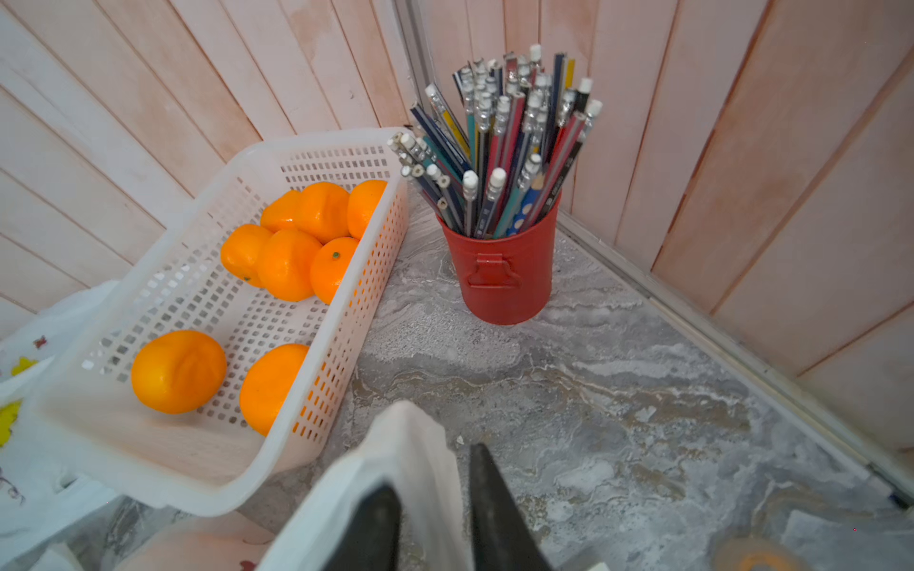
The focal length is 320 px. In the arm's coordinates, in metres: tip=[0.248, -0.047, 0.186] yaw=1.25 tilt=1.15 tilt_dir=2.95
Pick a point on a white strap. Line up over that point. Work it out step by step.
White strap: at (405, 446)
Going straight down, the gripper lands at: (509, 515)
Error right in the image: about -0.010 m
Error up in the image: about 0.004 m
Image right, in the arm's axes = (cos(yaw), sin(yaw)) = (cos(1.25), sin(1.25)) = (0.315, 0.949)
Image up, in the arm's axes = (-sin(yaw), cos(yaw)) = (-0.949, 0.315)
Move = error right * image right + error up * image up = -0.010 * (0.315, 0.949) + 0.004 * (-0.949, 0.315) = (-0.007, -0.008) m
New position = tip + move = (0.248, -0.047) + (-0.007, -0.008) = (0.241, -0.055) m
Length of the move = sqrt((-0.007)^2 + (-0.008)^2) = 0.011 m
Already lined up (within 0.02 m)? 0.011 < 0.02, so yes
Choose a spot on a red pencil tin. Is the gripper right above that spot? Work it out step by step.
Red pencil tin: at (505, 276)
Going straight down, the gripper lands at: (509, 515)
Error right in the image: about 0.024 m
Error up in the image: about 0.138 m
Image right, in the arm's axes = (cos(yaw), sin(yaw)) = (cos(1.25), sin(1.25)) = (0.315, 0.949)
Image up, in the arm's axes = (-sin(yaw), cos(yaw)) = (-0.949, 0.315)
Move = error right * image right + error up * image up = 0.024 * (0.315, 0.949) + 0.138 * (-0.949, 0.315) = (-0.123, 0.066) m
New position = tip + move = (0.248, -0.047) + (-0.123, 0.066) = (0.125, 0.019) m
Length of the move = sqrt((-0.123)^2 + 0.066^2) = 0.140 m
Lined up (within 0.02 m)? 0.140 >= 0.02, so no
